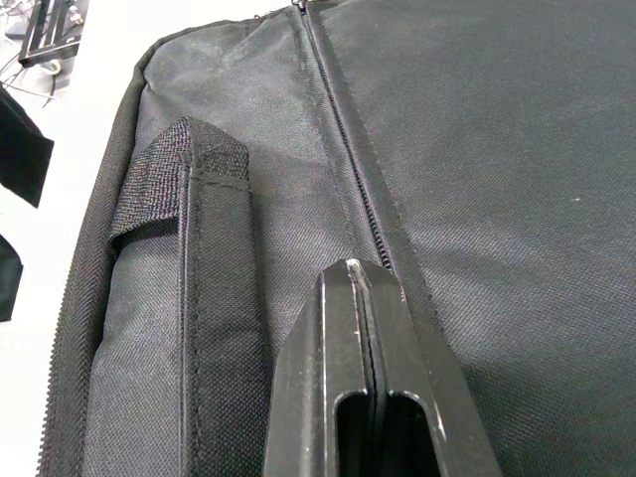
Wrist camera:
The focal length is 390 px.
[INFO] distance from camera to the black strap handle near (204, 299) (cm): 9
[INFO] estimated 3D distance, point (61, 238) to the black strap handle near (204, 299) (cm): 11
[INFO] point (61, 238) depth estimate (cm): 17
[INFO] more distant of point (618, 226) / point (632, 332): point (618, 226)
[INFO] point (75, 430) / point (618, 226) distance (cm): 15
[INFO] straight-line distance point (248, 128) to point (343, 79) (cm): 4
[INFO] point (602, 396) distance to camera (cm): 8
